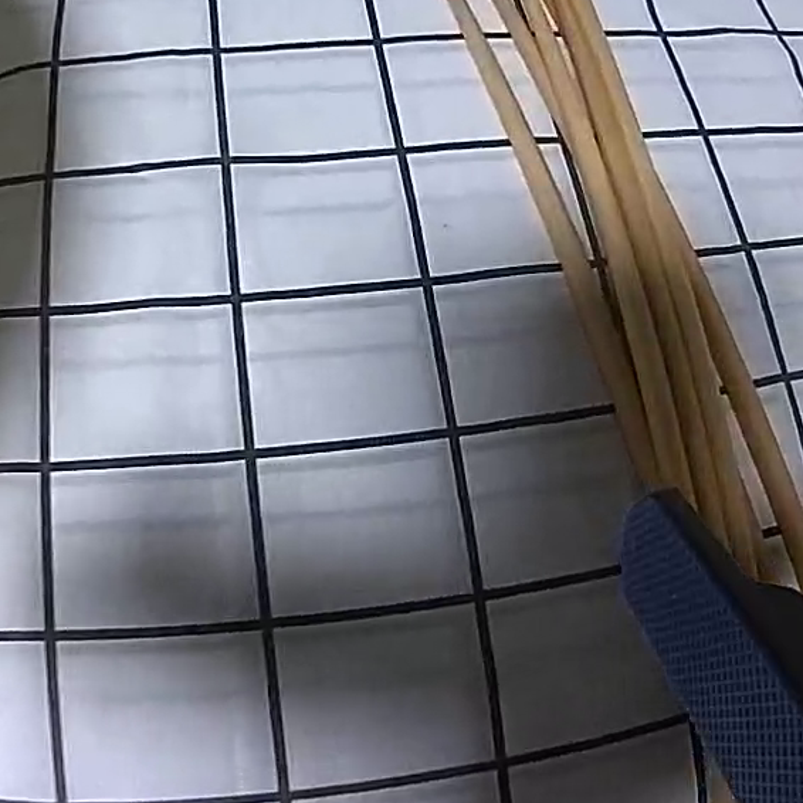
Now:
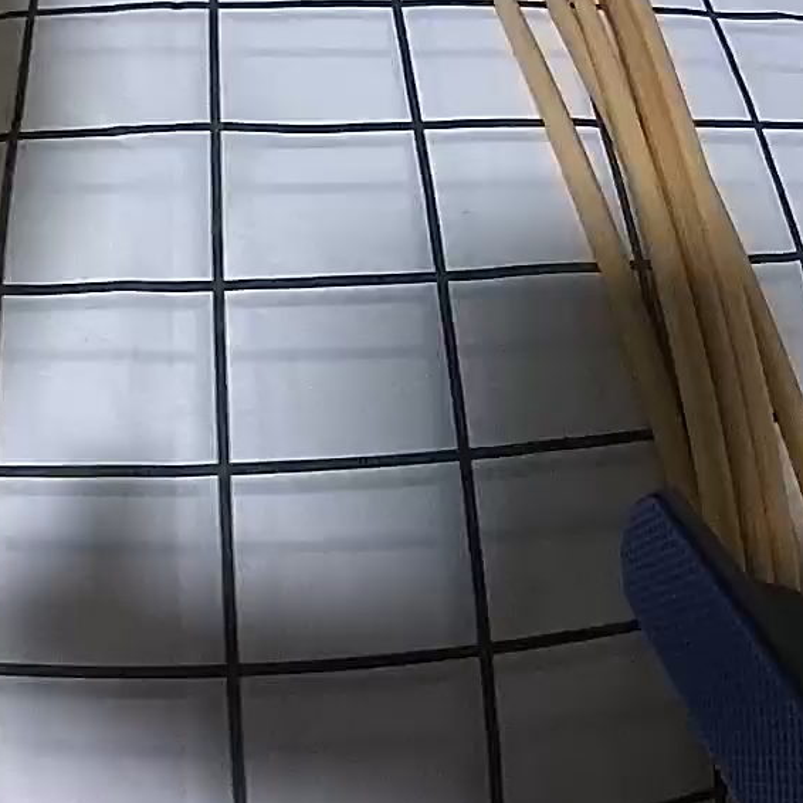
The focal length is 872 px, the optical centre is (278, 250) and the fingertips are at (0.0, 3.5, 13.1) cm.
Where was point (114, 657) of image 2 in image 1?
[164, 619]
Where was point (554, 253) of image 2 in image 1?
[523, 257]
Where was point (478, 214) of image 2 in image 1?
[456, 226]
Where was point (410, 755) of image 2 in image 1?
[421, 688]
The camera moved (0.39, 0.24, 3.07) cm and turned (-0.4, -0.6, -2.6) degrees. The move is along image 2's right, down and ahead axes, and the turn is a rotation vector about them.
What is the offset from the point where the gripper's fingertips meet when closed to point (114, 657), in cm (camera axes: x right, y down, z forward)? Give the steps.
Same point in image 1: (164, 619)
Lens distortion: too large to triangulate
Depth by eye: about 14.6 cm
Right of the camera: about -3.0 cm
Down from the camera: about 7.5 cm
Offset = (right, down, depth) - fingertips = (-3.0, 7.5, 14.6) - (0.0, 3.5, 13.1) = (-3.0, 4.0, 1.5) cm
If I closed now, would that point be between the fingertips? no
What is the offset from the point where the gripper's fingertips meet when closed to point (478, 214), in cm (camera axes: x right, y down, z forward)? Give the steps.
Same point in image 1: (456, 226)
Lens distortion: small
Corrected for the turn = (456, 226) rotated by (0.4, 0.6, 2.6) degrees = (467, 228)
Parallax in y = 228 - 214 = 14 px
Pixels from centre = 228 - 250 = -22 px
Depth = (focal length * move down - pixels from centre * move ahead) / parallax = (872 * 0.24 - (-22) * 3.07) / 14 = (209.28 - (-67.54)) / 14 = 276.82 / 14 = 19.8 cm
Right of the camera = (x - centre x) * depth / focal length = (478 - 278) * 19.8 / 872 = 4.5 cm
Down from the camera = (y - centre y) * depth / focal length = (214 - 250) * 19.8 / 872 = -0.8 cm
Offset = (right, down, depth) - fingertips = (4.5, -0.8, 19.8) - (0.0, 3.5, 13.1) = (4.5, -4.3, 6.7) cm
If I closed now, would that point be between the fingertips? no
